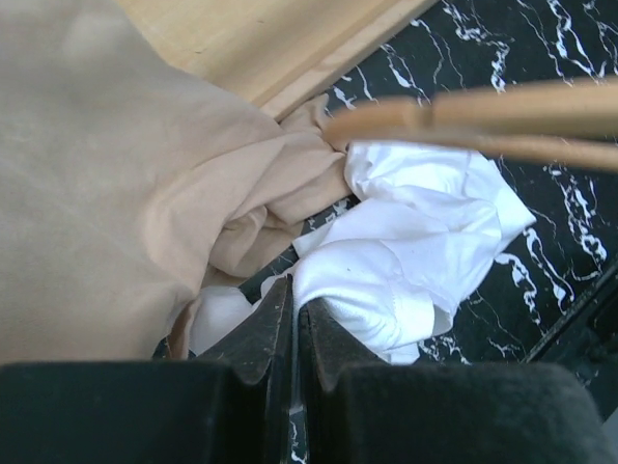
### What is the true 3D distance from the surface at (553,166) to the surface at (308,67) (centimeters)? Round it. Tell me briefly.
The straight-line distance between the surface at (553,166) and the surface at (308,67) is 32 cm.

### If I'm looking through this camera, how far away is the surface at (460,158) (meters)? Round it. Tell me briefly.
The surface at (460,158) is at a depth of 0.43 m.

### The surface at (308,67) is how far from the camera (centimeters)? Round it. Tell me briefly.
In camera coordinates, the surface at (308,67) has a depth of 42 cm.

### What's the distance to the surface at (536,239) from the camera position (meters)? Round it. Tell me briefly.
The surface at (536,239) sits 0.48 m from the camera.

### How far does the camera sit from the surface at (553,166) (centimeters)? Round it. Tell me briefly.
The estimated depth of the surface at (553,166) from the camera is 50 cm.

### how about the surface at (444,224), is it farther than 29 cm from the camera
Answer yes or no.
yes

